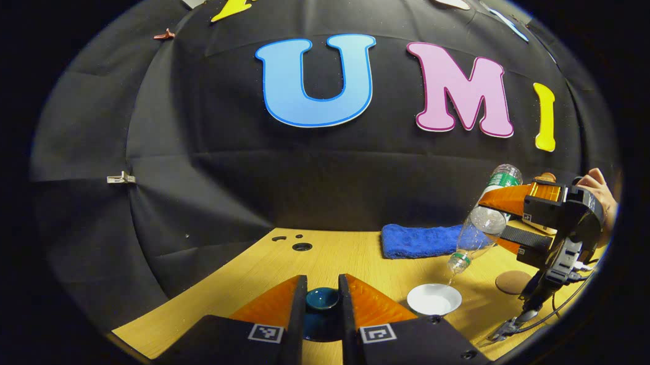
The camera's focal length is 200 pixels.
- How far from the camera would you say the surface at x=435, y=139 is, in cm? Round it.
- roughly 43 centimeters
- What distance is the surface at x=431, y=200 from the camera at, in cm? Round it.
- roughly 49 centimeters
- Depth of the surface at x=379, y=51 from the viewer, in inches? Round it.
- roughly 15 inches
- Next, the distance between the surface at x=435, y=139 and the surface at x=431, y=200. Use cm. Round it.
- roughly 19 centimeters
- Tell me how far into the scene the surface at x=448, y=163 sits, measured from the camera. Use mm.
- roughly 446 millimeters
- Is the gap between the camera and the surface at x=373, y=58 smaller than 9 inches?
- no
